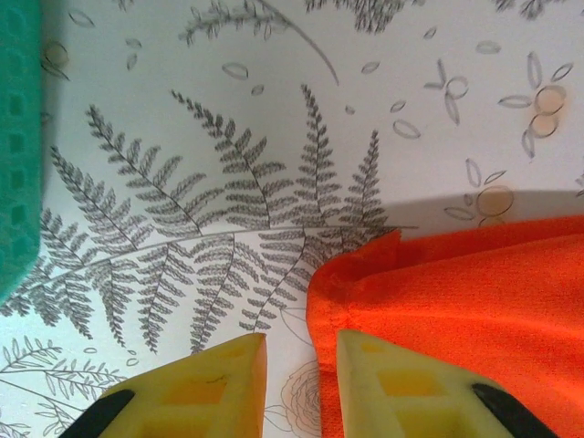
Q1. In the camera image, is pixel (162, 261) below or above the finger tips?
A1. In the camera image, pixel (162, 261) is above the finger tips.

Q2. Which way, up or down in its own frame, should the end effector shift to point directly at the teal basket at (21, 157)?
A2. It's up.

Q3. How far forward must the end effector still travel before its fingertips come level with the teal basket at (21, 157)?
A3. Something like 3.5 centimetres.

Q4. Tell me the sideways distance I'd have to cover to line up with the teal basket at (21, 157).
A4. Estimate: 8.5 centimetres left.

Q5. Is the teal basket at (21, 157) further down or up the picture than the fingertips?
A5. In the picture, the teal basket at (21, 157) appears further up.

